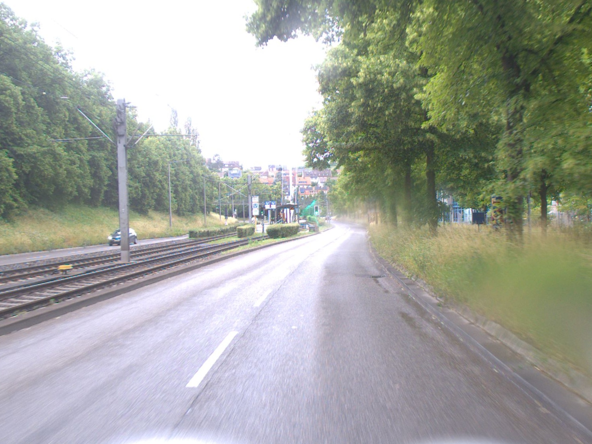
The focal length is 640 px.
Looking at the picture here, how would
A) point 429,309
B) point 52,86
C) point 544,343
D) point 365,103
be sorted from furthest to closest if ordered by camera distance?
point 52,86, point 365,103, point 429,309, point 544,343

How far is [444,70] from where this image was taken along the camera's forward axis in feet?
50.9

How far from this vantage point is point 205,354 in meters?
7.66

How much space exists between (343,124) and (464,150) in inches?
152

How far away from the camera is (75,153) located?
6390cm

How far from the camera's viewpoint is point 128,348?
815 centimetres

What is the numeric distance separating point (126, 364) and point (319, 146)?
2461cm

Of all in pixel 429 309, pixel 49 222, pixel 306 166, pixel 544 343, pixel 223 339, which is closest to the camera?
pixel 544 343

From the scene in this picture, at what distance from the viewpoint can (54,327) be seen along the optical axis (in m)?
9.78

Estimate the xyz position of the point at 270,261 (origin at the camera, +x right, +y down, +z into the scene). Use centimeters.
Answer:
(-99, 151, 2579)

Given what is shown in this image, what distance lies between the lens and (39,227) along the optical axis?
53.2 meters

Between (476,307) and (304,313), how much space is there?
324cm

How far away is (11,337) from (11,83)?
44010 mm

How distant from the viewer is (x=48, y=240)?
49.0m

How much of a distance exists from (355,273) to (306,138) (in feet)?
40.0

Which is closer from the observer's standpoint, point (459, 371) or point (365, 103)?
point (459, 371)

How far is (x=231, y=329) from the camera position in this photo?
31.2 feet

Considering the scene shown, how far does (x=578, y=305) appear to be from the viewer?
6.42 meters

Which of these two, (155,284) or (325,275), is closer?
(155,284)

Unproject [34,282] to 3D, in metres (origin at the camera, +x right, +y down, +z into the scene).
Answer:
(-7.38, 1.64, 18.59)

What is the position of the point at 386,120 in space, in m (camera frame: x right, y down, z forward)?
(2.98, -3.15, 20.97)

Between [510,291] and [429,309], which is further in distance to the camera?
[429,309]

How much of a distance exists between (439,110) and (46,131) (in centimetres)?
5178
